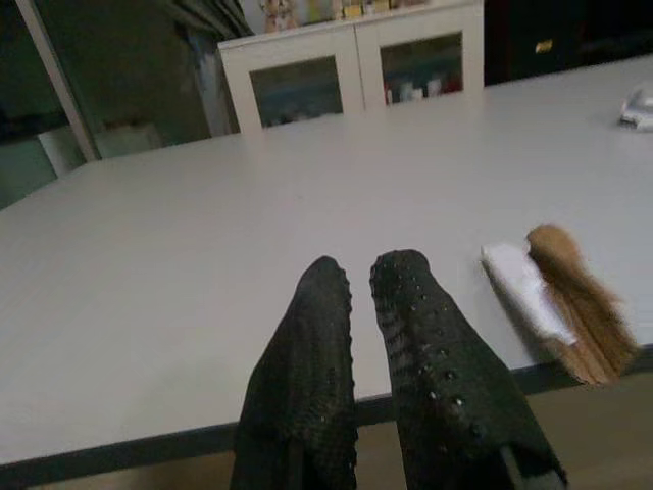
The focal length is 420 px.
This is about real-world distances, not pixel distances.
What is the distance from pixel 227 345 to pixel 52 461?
9.1cm

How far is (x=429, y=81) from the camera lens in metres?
1.300

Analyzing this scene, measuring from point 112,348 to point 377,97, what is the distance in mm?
1167

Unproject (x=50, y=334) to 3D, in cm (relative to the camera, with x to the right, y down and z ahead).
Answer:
(-18.6, 5.9, 27.3)

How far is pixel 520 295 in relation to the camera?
0.201 m

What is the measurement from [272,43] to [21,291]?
101.7cm

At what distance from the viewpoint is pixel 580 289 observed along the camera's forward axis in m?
0.182

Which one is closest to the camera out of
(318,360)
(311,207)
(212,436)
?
(318,360)

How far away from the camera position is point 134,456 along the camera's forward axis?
18.6cm

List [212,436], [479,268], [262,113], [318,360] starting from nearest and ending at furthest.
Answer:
[318,360]
[212,436]
[479,268]
[262,113]

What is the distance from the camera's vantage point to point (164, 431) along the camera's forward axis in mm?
186

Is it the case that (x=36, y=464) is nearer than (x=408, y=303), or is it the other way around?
(x=408, y=303)

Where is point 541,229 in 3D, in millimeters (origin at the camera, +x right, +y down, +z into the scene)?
(117, -9, 229)

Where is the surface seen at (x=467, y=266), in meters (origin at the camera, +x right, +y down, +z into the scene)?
(0.085, 0.014, 0.256)

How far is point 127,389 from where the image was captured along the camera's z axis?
213mm

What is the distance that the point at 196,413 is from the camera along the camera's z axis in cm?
19.1

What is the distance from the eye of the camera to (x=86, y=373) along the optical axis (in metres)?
0.230

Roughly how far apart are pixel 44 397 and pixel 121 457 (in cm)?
6.8

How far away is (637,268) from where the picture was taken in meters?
0.229

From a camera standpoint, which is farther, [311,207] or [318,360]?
[311,207]

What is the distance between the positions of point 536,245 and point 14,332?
1.115ft

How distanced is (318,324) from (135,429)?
0.538 ft

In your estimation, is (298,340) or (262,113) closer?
(298,340)
